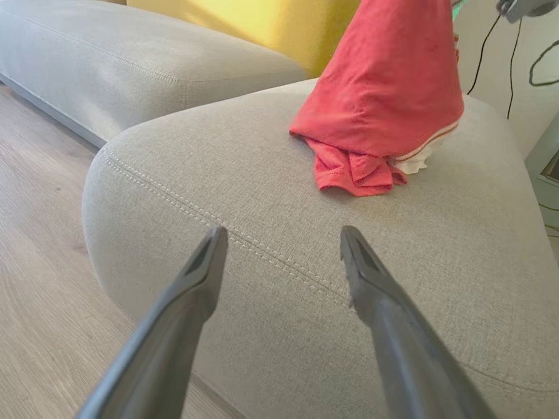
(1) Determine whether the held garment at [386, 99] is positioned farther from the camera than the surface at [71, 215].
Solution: No.
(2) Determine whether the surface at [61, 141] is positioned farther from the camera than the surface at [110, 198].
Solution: Yes.
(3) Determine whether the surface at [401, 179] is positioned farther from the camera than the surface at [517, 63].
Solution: No.
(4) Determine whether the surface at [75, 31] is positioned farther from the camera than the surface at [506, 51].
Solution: No.
